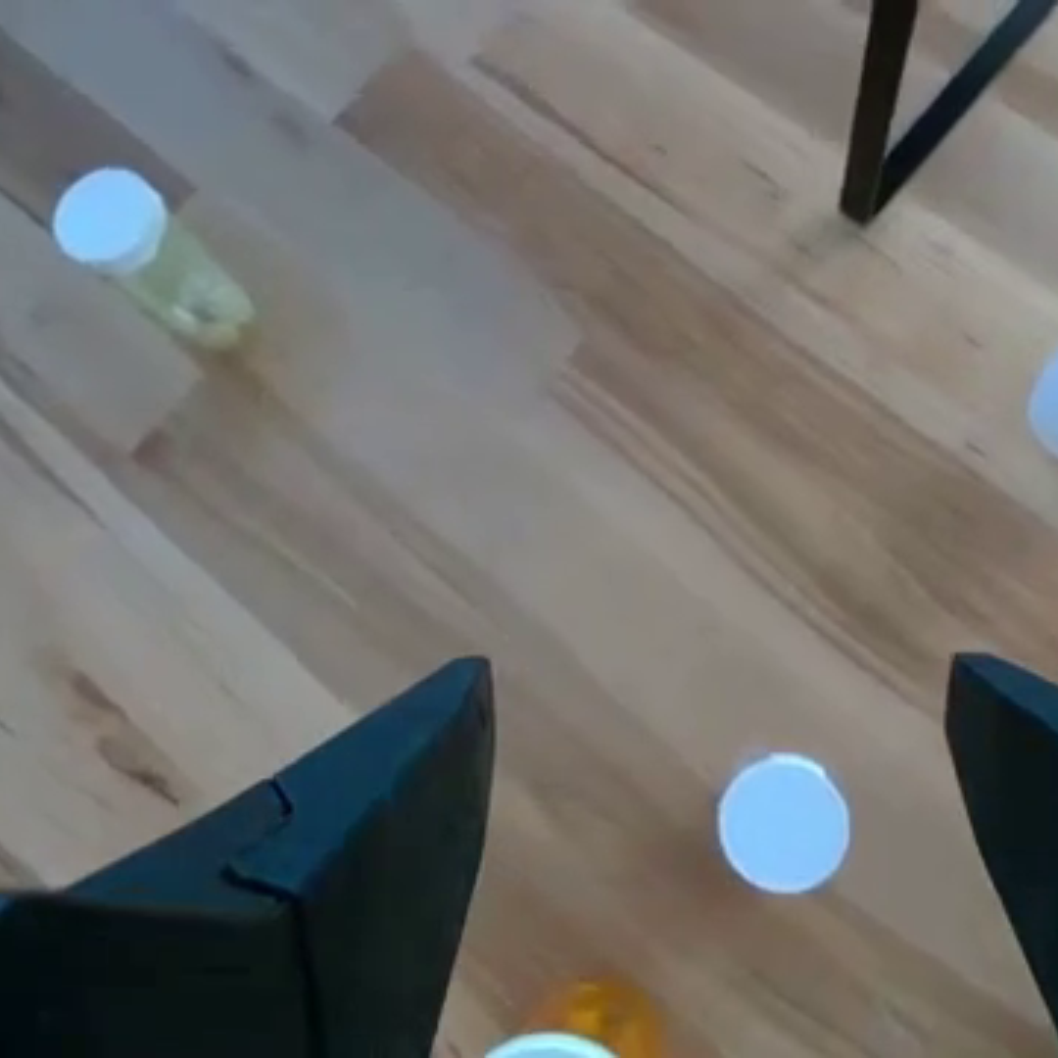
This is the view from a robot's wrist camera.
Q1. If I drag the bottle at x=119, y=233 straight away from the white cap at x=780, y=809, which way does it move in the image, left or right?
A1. left

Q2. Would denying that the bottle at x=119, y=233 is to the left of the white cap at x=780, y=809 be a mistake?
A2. yes

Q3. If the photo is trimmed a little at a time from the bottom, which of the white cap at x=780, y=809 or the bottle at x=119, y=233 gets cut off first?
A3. the white cap

